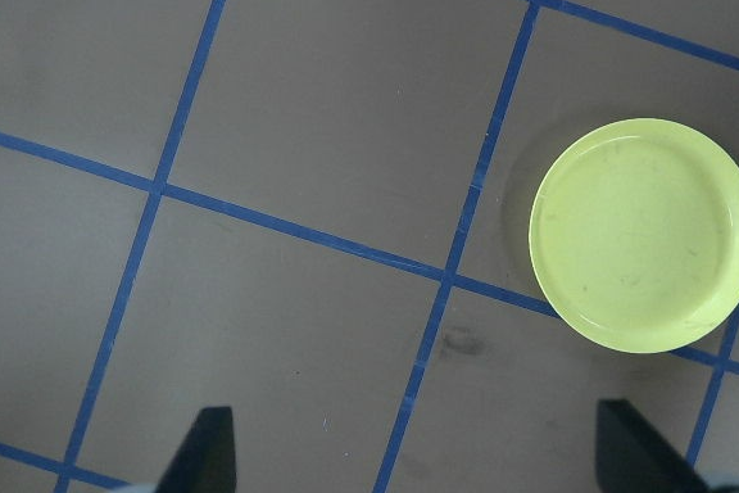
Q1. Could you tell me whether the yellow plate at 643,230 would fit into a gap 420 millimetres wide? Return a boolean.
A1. True

